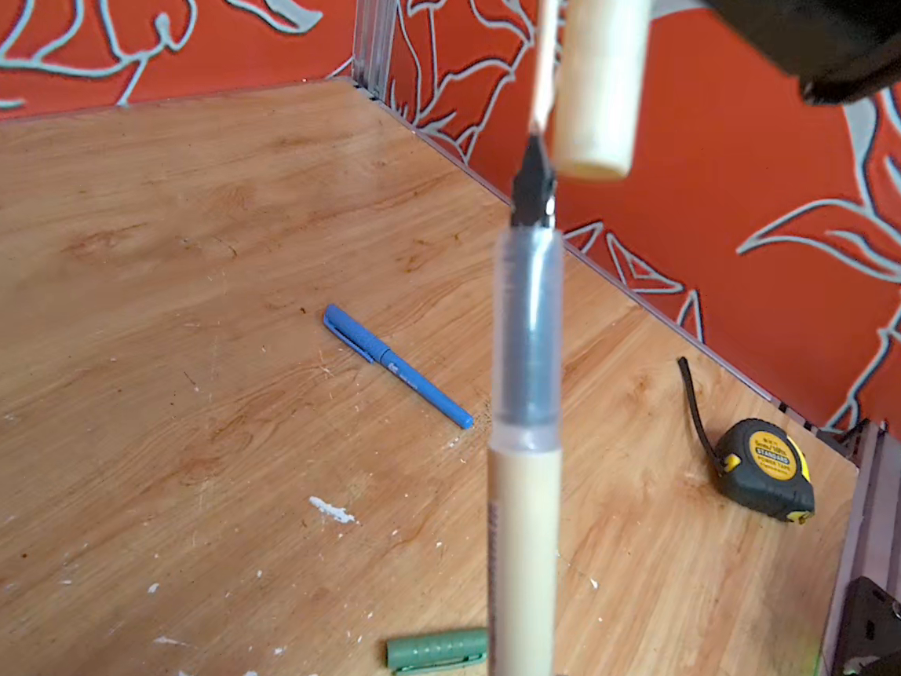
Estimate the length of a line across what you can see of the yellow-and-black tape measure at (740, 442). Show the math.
Actual size ~ 6.1 cm
Opposite edges: (715, 478), (758, 419)
Apparent size = sqrt((758 - 715)**2 + (478 - 419)**2) = 73 px
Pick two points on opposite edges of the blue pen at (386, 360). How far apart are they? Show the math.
Actual size ~ 13.7 cm
Opposite edges: (324, 312), (472, 426)
Apparent size = sqrt((472 - 324)**2 + (426 - 312)**2) = 187 px
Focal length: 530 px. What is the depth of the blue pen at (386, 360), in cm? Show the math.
Distance = focal length * actual size / apparent size = 530 * 13.7 / 187 = 38.8 cm
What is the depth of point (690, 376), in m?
0.498
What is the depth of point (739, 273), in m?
0.569
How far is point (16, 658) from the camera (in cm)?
22.8
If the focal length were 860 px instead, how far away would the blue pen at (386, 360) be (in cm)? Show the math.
Distance = focal length * actual size / apparent size = 860 * 13.7 / 187 = 63.0 cm
